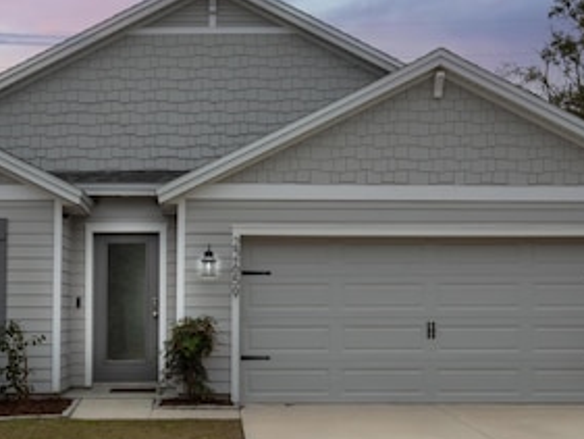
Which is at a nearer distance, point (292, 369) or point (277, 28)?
point (292, 369)

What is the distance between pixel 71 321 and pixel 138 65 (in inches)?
162

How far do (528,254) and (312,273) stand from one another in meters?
2.77

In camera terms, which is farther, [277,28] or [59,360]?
[277,28]

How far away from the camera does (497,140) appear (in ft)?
49.7

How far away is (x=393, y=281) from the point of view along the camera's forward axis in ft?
49.9

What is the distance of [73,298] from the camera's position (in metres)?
16.0

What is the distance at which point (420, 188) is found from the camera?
15.0m

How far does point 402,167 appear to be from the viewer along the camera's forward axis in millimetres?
15020

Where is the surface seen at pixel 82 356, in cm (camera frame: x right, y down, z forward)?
(-290, 190, 1614)

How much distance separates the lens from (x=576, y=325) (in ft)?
50.4

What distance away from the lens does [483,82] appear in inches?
588

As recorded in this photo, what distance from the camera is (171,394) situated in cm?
1508

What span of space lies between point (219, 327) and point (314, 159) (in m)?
2.44

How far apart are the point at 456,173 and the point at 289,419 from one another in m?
3.84

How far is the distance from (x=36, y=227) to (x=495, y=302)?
19.4 feet

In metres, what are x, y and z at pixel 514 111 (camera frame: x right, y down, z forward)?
(2.79, -1.37, 15.13)

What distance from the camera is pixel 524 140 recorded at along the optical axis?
1518cm

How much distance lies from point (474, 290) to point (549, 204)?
1.42 metres

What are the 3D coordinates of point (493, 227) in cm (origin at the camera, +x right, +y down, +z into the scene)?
(253, 10, 1511)

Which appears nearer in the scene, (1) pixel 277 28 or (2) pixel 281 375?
(2) pixel 281 375
